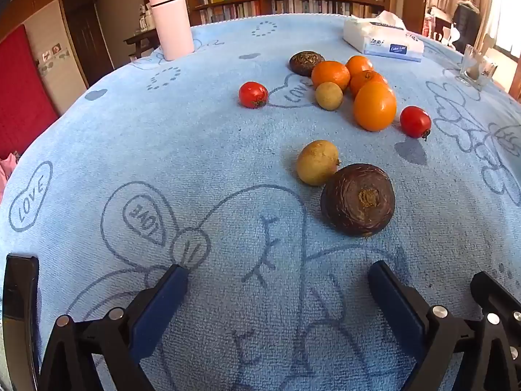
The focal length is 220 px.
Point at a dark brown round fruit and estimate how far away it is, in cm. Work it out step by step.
Pixel: (357, 199)
Opposite edges: (357, 163), (357, 236)
Apparent span = 236 - 163 = 73 px
True span ≈ 3.8 cm
Distance = focal length × true span / apparent span = 220 × 3.8 / 73 = 11.5 cm
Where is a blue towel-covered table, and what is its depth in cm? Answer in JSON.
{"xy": [170, 151], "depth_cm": 16.5}
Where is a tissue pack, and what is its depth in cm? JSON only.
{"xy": [383, 41], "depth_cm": 25.1}
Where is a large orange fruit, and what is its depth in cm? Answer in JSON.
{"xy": [374, 106], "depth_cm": 14.9}
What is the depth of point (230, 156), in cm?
15.8
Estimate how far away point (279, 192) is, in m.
0.137
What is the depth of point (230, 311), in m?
0.095
